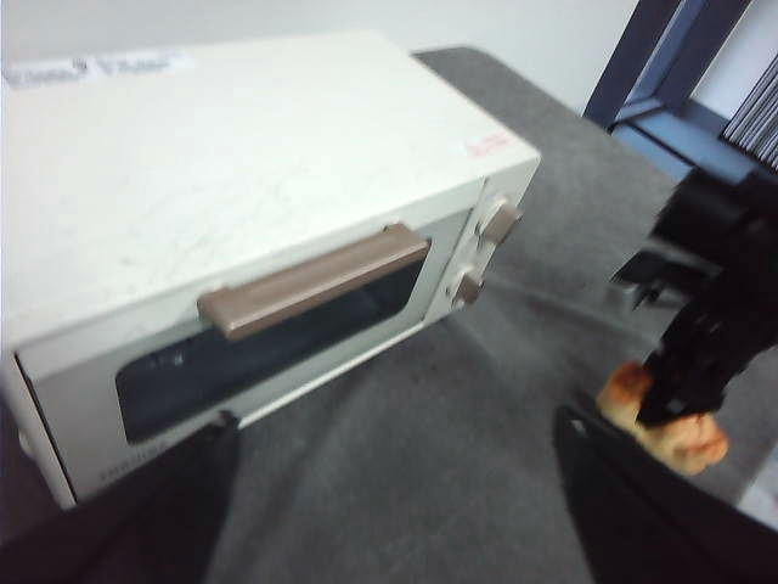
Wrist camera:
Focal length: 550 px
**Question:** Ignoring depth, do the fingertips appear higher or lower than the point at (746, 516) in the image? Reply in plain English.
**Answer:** In the image, the fingertips appear higher than the point at (746, 516).

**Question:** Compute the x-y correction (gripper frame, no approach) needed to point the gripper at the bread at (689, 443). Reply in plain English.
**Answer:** The sideways and vertical offset from the gripper's axis to the bread at (689, 443) is 23.3 cm right and 19.9 cm down.

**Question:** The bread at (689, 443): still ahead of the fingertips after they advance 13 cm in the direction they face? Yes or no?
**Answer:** Yes

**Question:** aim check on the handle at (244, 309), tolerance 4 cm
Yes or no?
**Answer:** No

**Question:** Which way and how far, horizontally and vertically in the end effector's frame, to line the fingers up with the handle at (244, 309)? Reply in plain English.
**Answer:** The in-plane displacement from the gripper axis to the handle at (244, 309) amounts to 7.3 cm left and 2.8 cm down.

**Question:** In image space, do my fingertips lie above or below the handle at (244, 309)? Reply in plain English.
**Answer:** In the picture, the fingertips are below the handle at (244, 309).

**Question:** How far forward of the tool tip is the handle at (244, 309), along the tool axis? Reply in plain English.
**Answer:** Projected onto the approach axis, the distance from the fingertips to the handle at (244, 309) comes to 13.6 cm.

